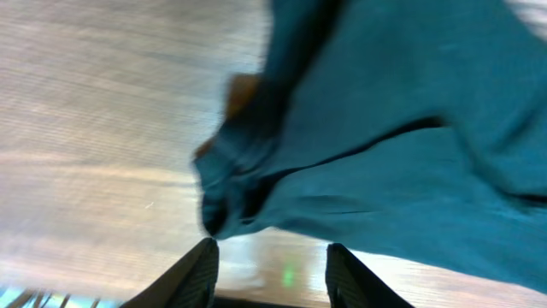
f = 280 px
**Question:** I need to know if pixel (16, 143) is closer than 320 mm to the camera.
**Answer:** yes

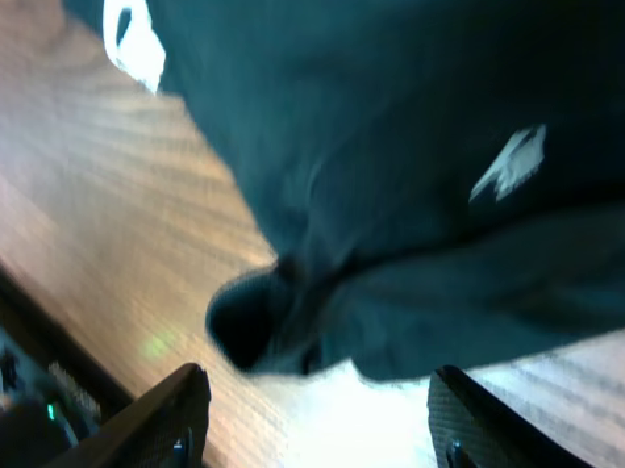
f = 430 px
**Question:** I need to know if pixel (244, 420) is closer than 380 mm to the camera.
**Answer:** yes

